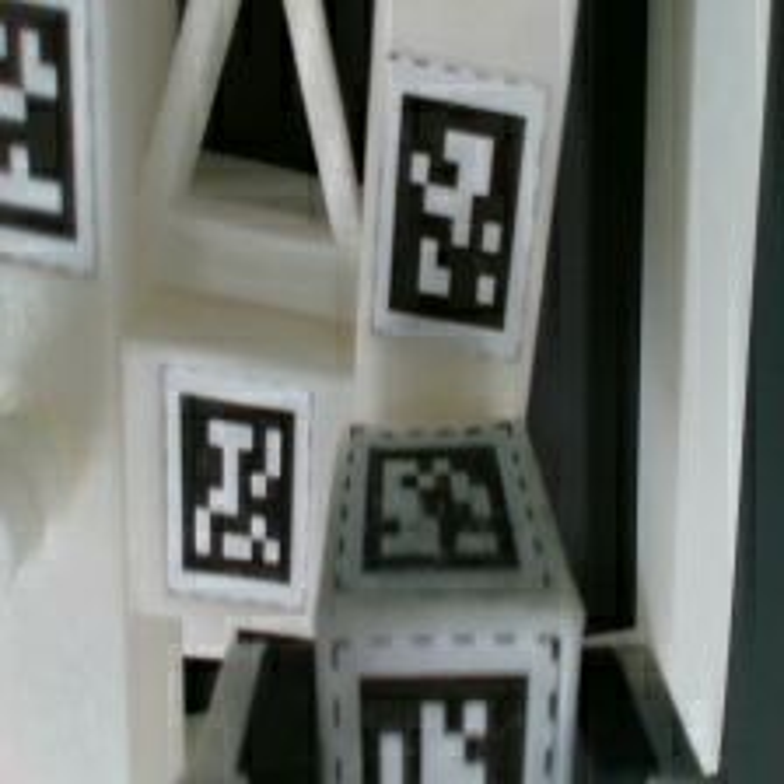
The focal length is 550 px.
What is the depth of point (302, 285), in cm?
10.3
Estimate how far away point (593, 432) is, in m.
0.21
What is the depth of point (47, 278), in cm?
9.6
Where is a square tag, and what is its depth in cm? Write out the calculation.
Location: (239, 460)
Opposite edges: (169, 488), (306, 488)
Span in the image = 306 − 169 = 137 px
Physical span ≈ 2.6 cm
Distance = focal length × physical span / span in the image = 550 × 2.6 / 137 = 10.4 cm
